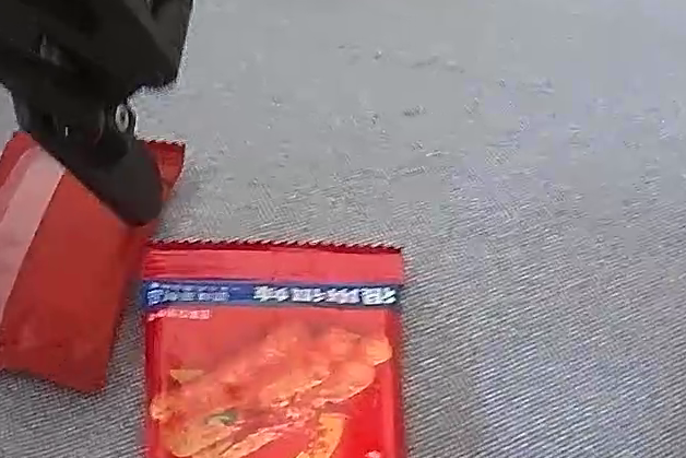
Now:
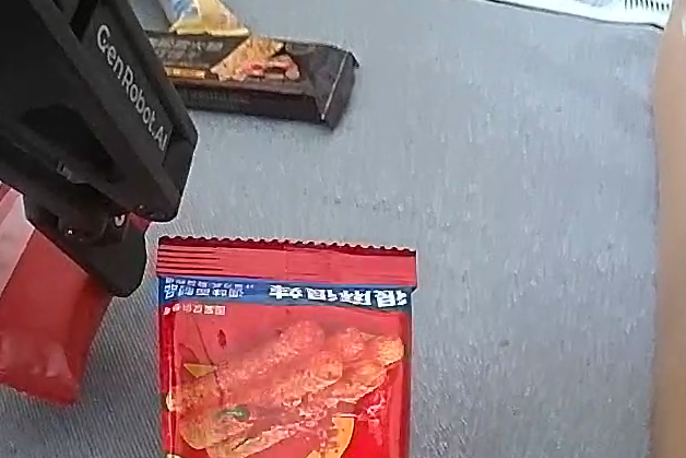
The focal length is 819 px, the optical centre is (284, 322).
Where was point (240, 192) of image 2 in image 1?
[267, 48]
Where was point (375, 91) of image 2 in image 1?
out of view
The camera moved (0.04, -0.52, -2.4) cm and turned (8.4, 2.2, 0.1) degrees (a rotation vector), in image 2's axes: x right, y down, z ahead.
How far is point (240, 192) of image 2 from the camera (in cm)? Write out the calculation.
Match in image 1: (267, 48)
Lens distortion: too large to triangulate
Depth by eye ≈ 30.2 cm
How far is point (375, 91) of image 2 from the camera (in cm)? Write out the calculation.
Match in image 1: out of view, so can't triangulate
Depth by eye ≈ 35.1 cm
